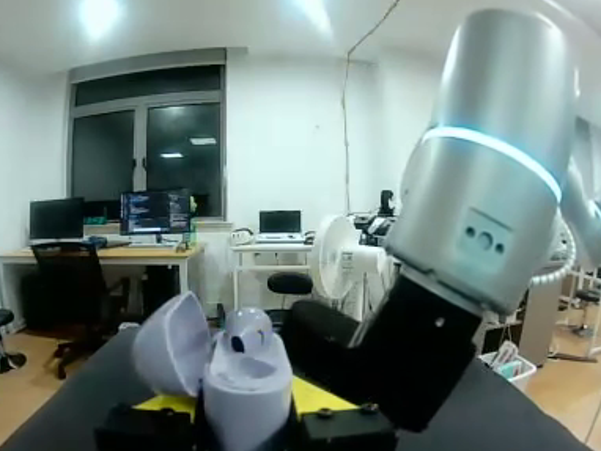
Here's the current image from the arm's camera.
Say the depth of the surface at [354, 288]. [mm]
1305 millimeters
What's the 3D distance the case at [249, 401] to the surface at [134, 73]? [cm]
349.2 centimeters
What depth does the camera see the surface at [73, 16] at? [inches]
65.0 inches
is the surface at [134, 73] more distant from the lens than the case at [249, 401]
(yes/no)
yes
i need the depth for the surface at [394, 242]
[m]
0.180 meters
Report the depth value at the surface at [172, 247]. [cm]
216.3 centimeters
